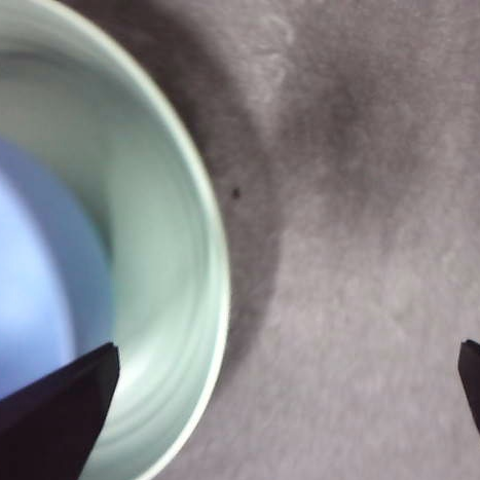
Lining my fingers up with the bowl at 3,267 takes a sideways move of eleven centimetres left.
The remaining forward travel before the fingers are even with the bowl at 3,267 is seven centimetres.
